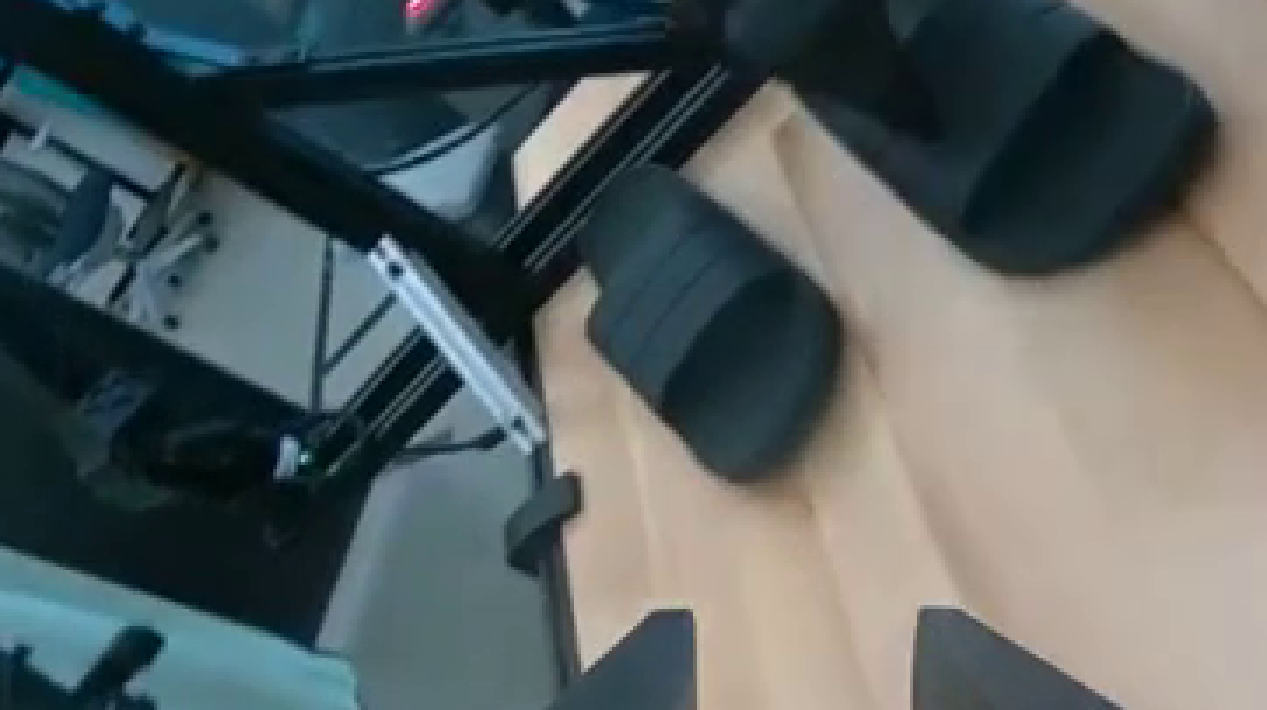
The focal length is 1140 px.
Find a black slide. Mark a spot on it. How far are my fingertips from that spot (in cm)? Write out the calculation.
Where the fingertips would meet: pixel (821, 646), depth: about 10.9 cm
Black slide: pixel (715, 334), depth: about 50.0 cm
Forward = object depth - fingertip depth = 50.0 - 10.9 = 39.1 cm
Right of the fingertips: about -0.9 cm
Down from the fingertips: about -7.1 cm
Total distance = sqrt(forward^2 + right^2 + down^2) = sqrt(39.1^2 + (-0.9)^2 + (-7.1)^2) = 39.7 cm
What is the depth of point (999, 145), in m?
0.42
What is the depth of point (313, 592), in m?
2.63
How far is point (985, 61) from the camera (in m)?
0.43
